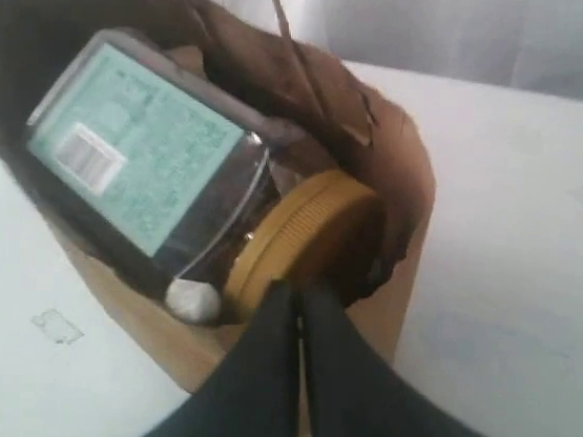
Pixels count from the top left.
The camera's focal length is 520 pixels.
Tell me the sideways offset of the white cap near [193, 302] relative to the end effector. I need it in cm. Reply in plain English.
The lateral move that lines the hand up with the white cap near [193, 302] is 3.4 centimetres left.
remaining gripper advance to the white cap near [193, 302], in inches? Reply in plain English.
In the pointing direction, the distance still to close between the jaws and the white cap near [193, 302] is 2.6 inches.
